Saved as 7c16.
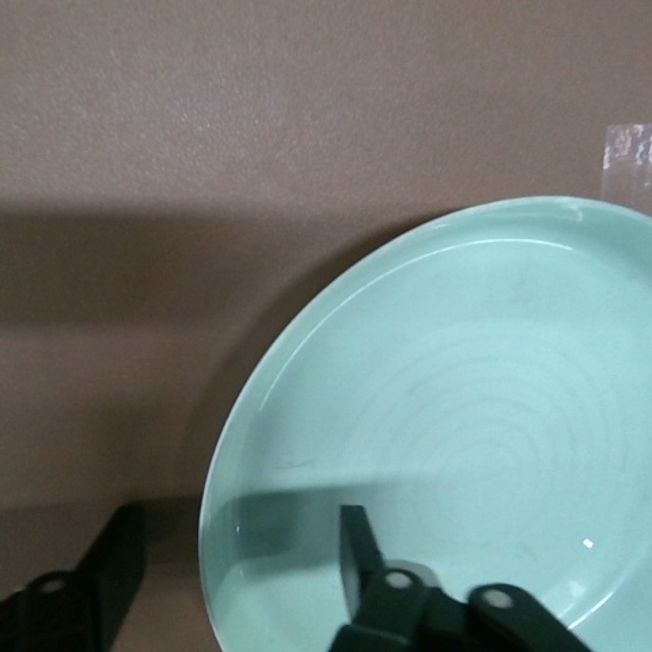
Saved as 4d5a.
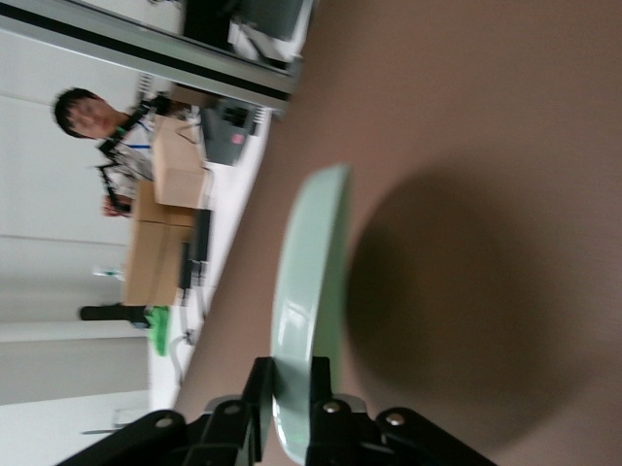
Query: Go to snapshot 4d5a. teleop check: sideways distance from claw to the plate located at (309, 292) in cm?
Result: 0.8 cm to the right
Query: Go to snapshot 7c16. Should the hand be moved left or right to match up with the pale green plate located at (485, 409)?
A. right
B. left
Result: A.
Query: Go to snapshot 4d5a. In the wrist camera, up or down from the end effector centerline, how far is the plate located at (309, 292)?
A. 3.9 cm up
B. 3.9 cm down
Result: A.
